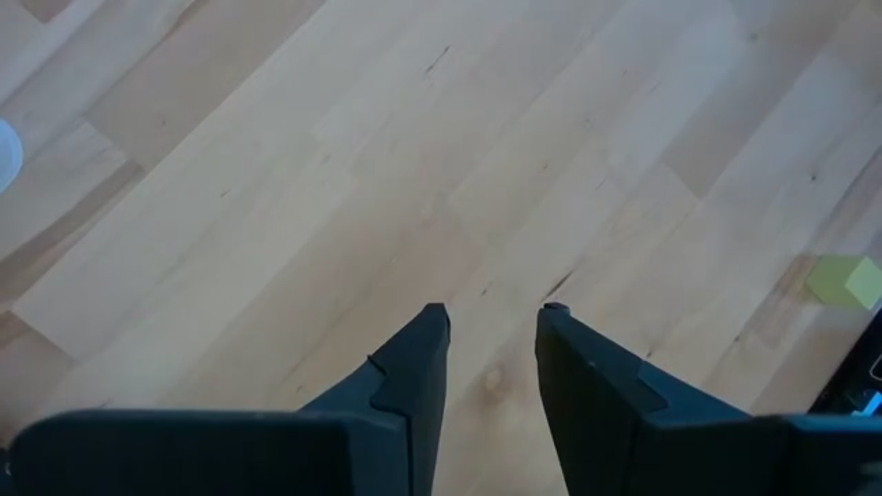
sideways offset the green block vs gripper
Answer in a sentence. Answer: It comes to 29.3 centimeters right.
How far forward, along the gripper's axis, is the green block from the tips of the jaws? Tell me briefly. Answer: 21.3 centimeters ahead.
